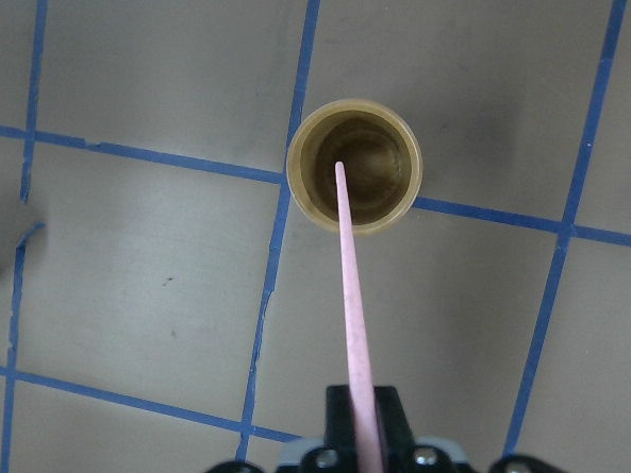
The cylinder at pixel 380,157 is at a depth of 40.4 cm.
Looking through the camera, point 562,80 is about 38.8 cm away.
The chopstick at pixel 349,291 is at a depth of 19.0 cm.
